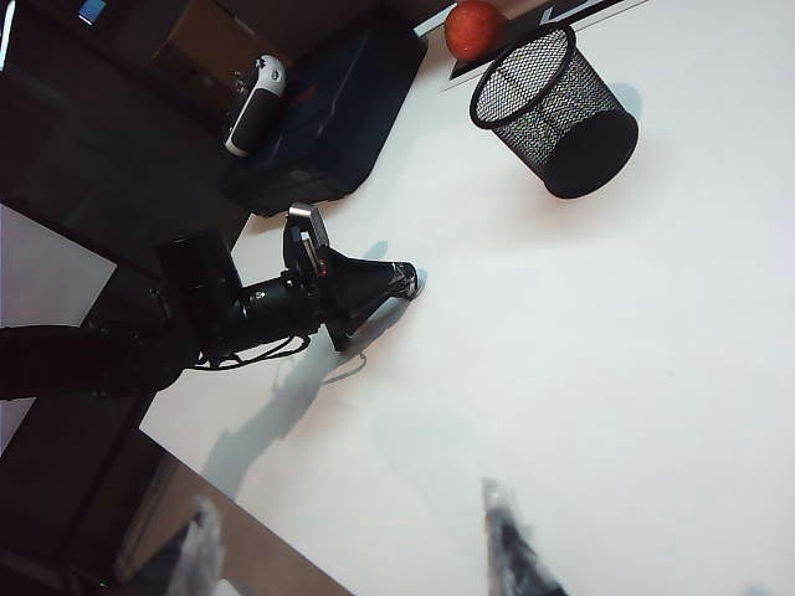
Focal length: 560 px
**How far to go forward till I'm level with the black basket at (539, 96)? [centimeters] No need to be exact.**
33

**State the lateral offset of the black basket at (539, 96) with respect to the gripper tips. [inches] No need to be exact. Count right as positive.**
4

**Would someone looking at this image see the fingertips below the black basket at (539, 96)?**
yes

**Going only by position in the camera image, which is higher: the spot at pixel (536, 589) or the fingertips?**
the fingertips

